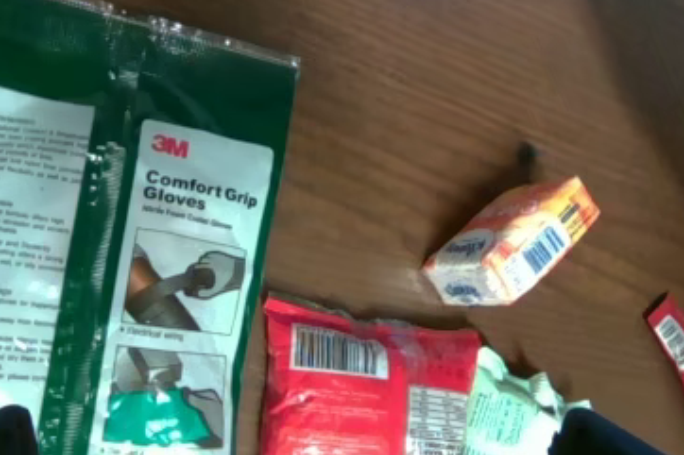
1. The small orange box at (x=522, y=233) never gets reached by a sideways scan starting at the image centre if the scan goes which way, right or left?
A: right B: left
B
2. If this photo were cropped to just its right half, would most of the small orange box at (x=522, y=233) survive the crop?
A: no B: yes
B
